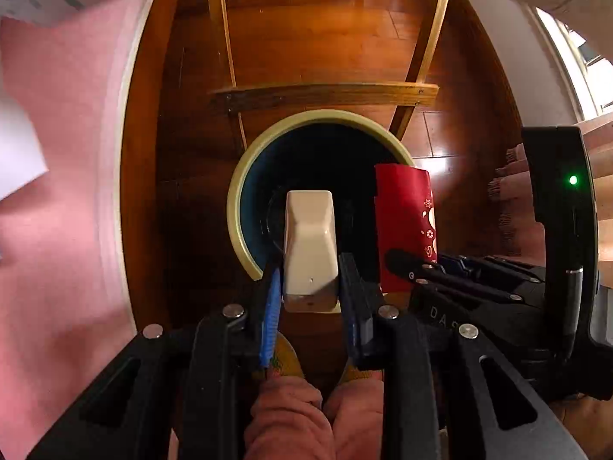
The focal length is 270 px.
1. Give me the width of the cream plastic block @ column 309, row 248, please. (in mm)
23 millimetres
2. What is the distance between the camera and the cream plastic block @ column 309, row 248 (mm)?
109 millimetres
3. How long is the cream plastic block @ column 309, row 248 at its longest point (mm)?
55 millimetres
